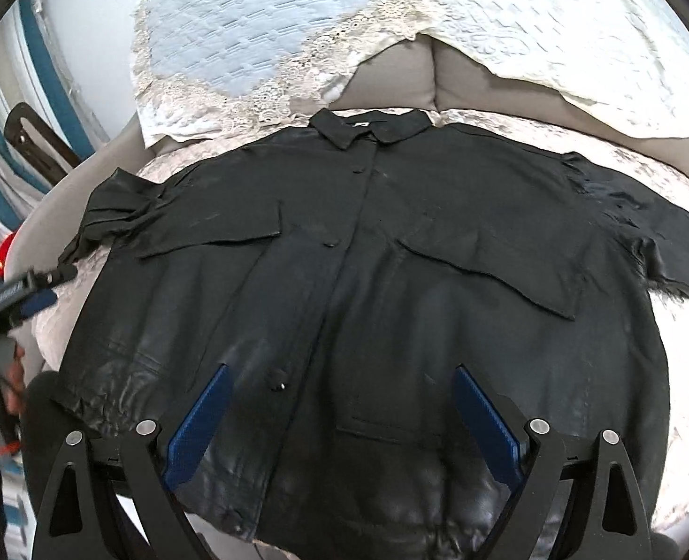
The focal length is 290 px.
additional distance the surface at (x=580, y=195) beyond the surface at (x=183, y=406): 5.9 in
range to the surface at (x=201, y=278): 9.6 in
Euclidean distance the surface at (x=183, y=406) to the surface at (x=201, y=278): 7.5 in
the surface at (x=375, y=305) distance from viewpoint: 8.1 in
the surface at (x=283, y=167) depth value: 13.7 in
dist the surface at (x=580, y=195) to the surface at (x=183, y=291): 16.4 in
